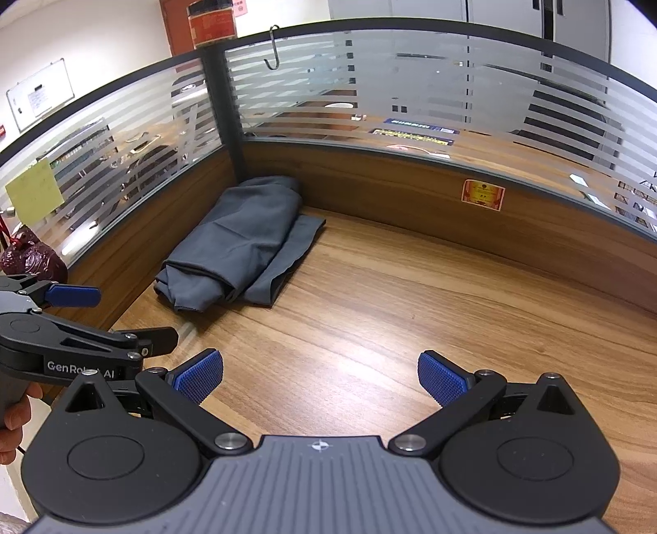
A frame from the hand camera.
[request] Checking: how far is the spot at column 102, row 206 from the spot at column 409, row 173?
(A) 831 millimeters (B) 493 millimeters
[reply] B
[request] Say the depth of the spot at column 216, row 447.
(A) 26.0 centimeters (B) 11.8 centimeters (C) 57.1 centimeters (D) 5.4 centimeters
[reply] D
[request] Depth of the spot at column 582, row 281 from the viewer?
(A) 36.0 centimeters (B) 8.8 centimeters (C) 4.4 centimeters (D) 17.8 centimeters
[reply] A
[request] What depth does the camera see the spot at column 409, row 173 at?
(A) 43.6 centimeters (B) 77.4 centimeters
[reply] A
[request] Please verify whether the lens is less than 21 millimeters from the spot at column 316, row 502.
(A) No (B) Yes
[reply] A
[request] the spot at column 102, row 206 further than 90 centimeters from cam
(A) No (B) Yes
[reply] A
